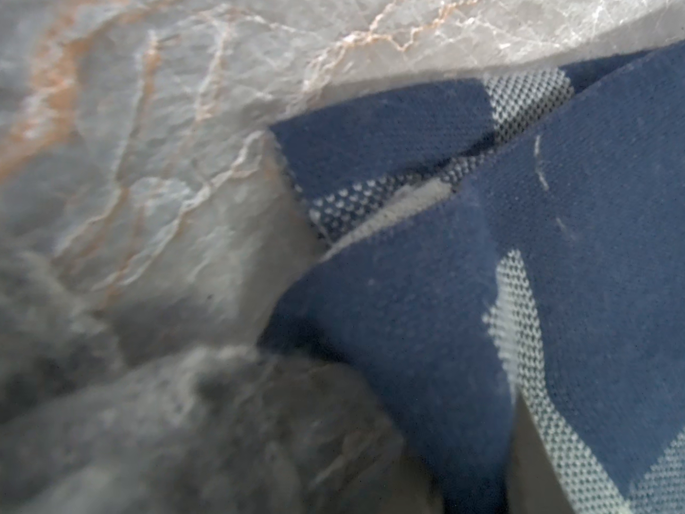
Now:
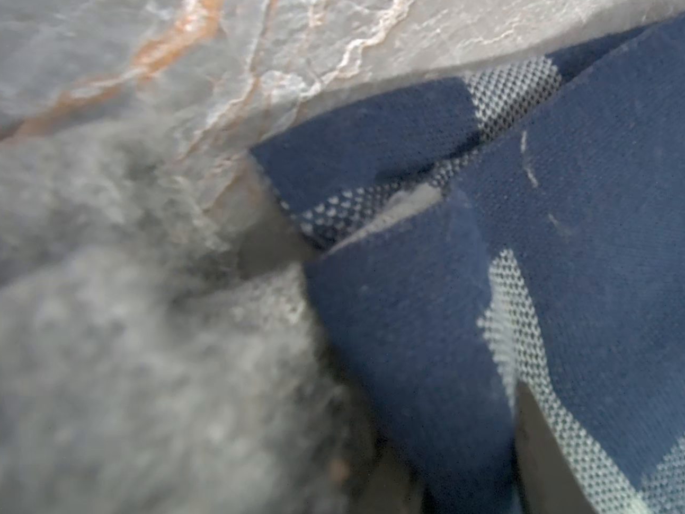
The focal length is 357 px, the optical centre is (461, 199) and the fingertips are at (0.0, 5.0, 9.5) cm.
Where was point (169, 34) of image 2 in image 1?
[1, 144]
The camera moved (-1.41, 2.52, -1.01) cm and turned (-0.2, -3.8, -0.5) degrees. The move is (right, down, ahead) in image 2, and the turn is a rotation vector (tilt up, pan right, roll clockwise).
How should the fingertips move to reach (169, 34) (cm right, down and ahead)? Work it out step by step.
Same point in image 1: (1, 144)
Lens distortion: small
With the camera's turn undone = (1, 144) rotated by (0.2, 3.8, 0.5) degrees = (59, 143)
Parallax in x = 59 − 169 = -110 px
Pixels from centre = 59 − 461 = -402 px
Depth = (focal length × move right − pixels from centre × move ahead) / parallax = (357 × (-1.41) − (-402) × (-1.01)) / (-110) = (-503.37 − 406.02) / (-110) = -909.39 / (-110) = 8.3 cm
Right of the camera ≈ -6.8 cm
Down from the camera ≈ -3.6 cm
Offset = (right, down, depth) − fingertips = (-6.8, -3.6, 8.3) − (0.0, 5.0, 9.5) = (-6.8, -8.6, -1.2) cm
If I closed now, would that point be between the fingertips? no
